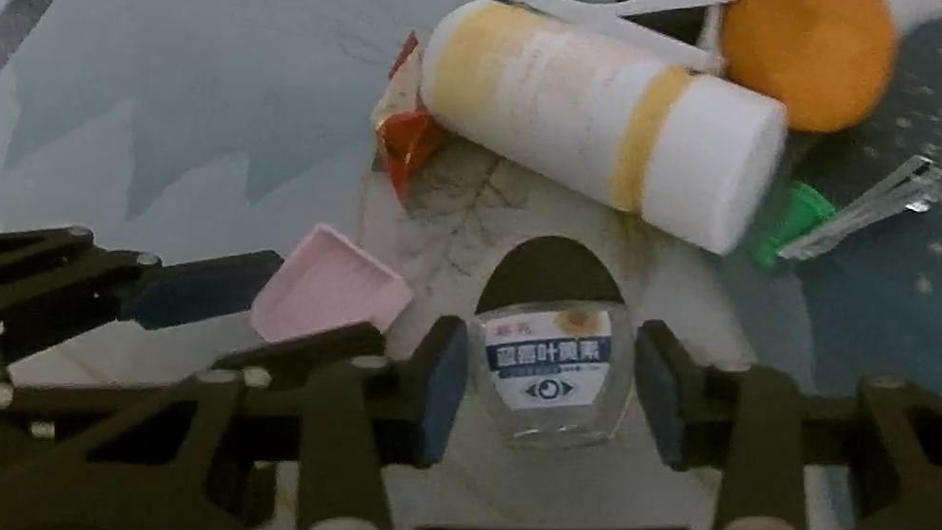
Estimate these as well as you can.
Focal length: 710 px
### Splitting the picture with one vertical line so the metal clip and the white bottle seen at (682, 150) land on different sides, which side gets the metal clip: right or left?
Right.

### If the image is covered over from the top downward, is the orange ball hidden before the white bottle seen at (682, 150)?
Yes.

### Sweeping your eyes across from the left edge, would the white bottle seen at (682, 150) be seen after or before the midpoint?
After.

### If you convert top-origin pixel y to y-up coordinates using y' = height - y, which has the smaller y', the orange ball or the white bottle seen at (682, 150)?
The white bottle.

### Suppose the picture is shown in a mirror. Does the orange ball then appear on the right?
No.

